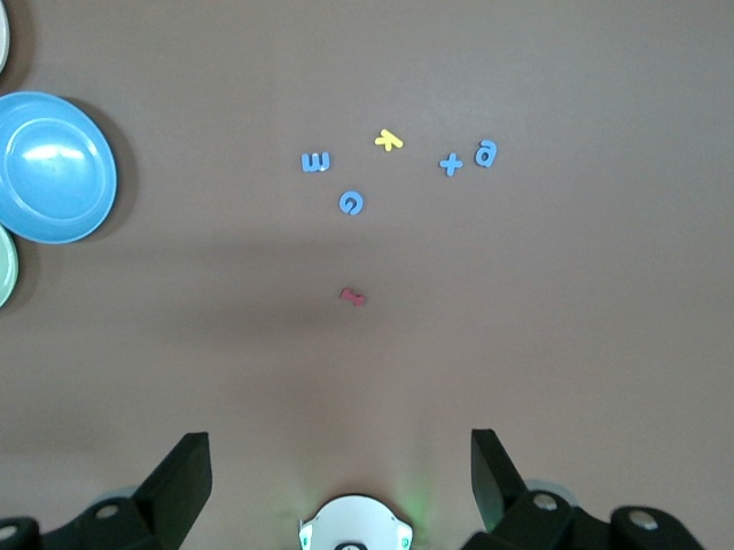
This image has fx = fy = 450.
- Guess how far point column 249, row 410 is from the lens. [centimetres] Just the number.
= 70.0
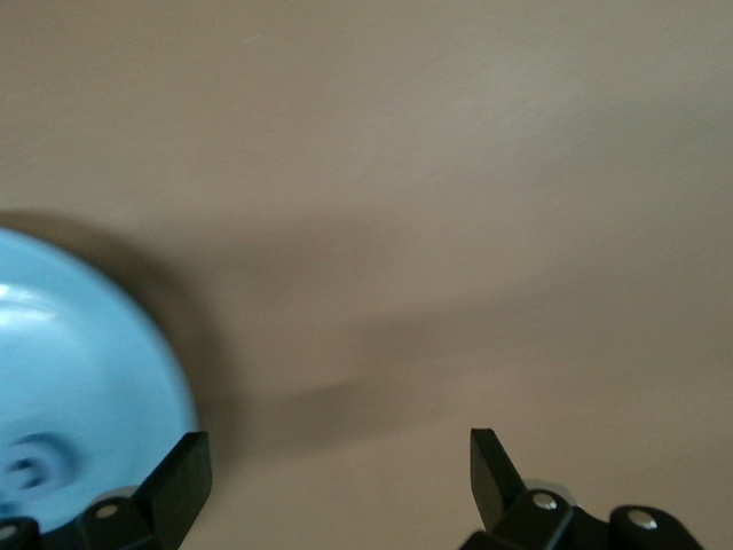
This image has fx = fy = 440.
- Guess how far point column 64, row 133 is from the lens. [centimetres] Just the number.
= 19.9
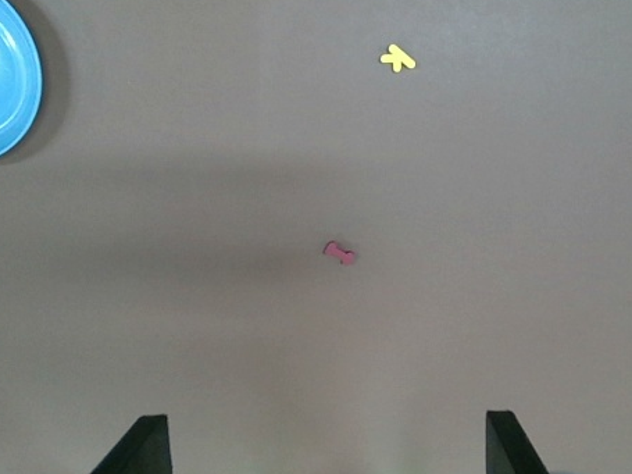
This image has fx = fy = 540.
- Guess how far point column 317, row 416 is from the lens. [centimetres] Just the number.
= 68.7
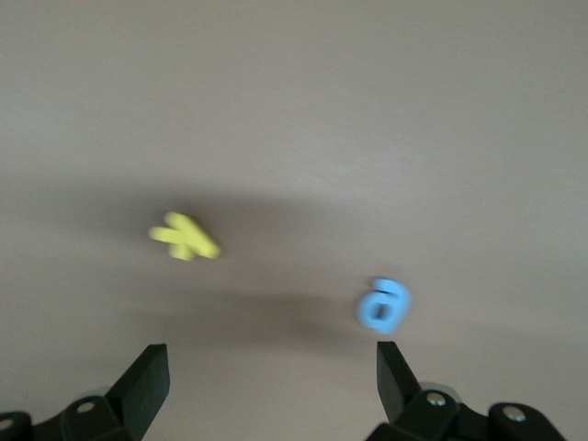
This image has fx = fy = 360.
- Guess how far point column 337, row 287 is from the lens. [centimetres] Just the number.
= 22.9
